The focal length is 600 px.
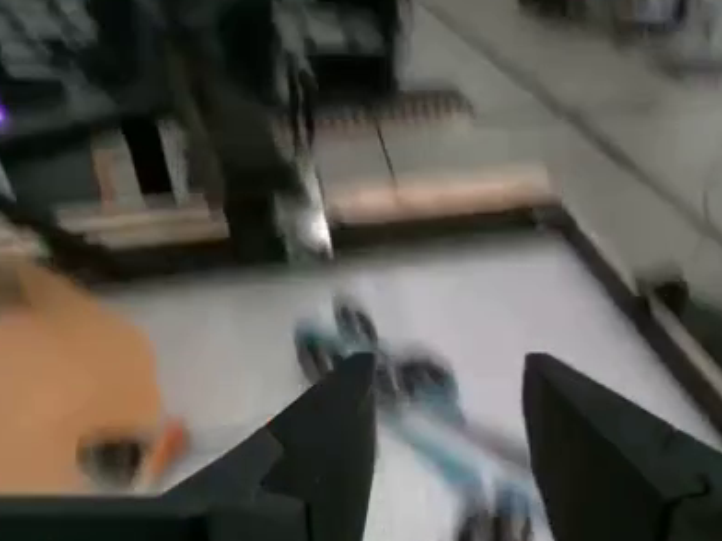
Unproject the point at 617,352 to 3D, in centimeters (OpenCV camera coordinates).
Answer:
(24.9, 8.0, 56.3)

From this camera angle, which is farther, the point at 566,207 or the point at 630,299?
the point at 566,207

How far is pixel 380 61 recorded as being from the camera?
0.943 feet

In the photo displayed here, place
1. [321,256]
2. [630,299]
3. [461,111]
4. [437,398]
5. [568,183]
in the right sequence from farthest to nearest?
1. [461,111]
2. [568,183]
3. [321,256]
4. [630,299]
5. [437,398]

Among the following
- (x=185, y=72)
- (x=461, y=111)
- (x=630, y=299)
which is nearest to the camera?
(x=185, y=72)

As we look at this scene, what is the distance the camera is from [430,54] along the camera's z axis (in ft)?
13.600

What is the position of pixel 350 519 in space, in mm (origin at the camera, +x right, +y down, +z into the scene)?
(-1, 34, 80)

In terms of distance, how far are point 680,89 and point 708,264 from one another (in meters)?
1.918

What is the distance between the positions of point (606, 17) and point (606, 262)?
466.1cm

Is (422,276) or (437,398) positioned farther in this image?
(422,276)

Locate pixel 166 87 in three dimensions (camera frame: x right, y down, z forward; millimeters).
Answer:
(-84, -79, 264)

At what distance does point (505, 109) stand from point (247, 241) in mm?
2984

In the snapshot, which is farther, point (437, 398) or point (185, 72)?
point (437, 398)

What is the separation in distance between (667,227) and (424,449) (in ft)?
7.237

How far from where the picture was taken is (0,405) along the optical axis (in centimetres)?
52.3

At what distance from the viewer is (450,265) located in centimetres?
68.7

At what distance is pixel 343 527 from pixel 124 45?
0.242 metres

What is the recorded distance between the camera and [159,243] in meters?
0.694

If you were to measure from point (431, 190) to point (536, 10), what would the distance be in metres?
4.916

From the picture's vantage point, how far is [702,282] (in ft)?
6.628

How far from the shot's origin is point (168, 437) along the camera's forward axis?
1.566ft

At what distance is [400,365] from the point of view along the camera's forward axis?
547mm

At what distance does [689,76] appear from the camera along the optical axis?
3.709m
